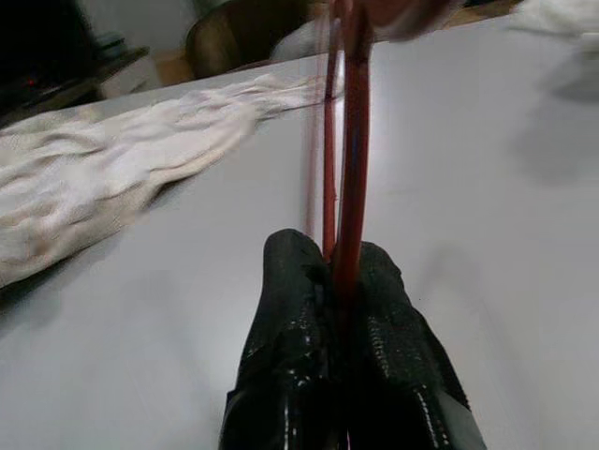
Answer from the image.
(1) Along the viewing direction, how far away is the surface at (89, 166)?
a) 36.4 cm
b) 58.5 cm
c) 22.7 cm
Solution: a)
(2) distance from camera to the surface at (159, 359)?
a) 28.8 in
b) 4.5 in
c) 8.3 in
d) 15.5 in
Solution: c)
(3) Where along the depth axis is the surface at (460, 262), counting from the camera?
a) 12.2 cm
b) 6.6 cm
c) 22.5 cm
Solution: c)
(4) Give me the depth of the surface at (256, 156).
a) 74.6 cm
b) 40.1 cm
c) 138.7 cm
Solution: b)
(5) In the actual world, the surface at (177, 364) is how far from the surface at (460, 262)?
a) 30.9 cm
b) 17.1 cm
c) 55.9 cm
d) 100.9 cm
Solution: b)
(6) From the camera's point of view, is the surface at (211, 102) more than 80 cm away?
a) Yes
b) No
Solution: b)
